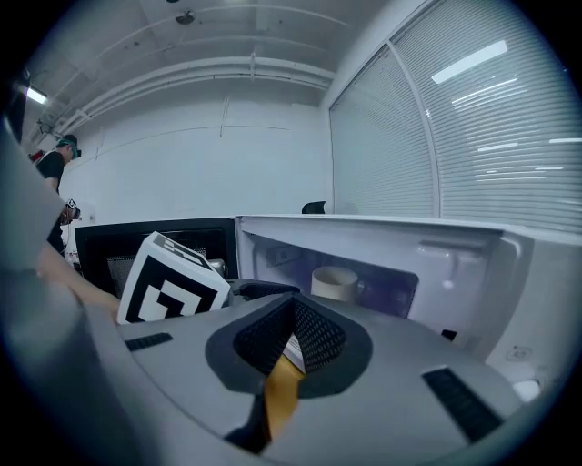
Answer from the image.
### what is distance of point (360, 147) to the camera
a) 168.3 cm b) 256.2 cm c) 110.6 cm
c

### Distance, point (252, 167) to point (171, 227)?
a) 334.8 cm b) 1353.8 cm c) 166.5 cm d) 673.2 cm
c

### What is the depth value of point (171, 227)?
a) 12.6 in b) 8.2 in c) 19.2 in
b

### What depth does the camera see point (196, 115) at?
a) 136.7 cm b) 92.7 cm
a

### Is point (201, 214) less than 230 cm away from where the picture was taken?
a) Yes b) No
a

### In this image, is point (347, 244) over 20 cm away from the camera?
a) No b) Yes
a

